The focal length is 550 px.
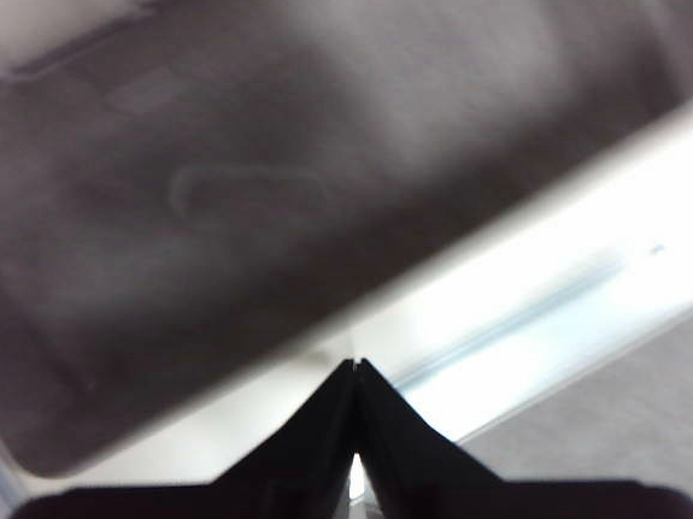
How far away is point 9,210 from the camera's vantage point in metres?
0.164

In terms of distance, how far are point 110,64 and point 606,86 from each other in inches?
6.07

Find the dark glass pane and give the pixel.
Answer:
(262, 194)

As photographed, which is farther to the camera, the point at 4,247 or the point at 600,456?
the point at 600,456

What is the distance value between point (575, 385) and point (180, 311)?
13.8 cm

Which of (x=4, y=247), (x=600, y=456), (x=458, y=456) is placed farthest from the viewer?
(x=600, y=456)

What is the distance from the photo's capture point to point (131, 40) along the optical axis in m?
0.161

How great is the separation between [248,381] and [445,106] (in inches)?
4.30

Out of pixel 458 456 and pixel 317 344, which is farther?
pixel 317 344

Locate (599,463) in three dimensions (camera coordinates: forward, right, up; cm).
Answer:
(19.9, 9.3, -7.5)

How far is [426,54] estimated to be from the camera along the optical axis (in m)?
0.171

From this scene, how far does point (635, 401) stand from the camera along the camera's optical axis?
19.7cm

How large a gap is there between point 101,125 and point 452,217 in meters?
0.111

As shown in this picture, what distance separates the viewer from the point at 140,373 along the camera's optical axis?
175mm

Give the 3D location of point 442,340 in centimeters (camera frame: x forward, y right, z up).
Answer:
(18.5, 3.3, -2.7)

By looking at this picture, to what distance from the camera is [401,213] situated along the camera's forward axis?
0.177 m

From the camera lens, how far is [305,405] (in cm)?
10.5

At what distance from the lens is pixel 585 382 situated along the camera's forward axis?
19.4cm
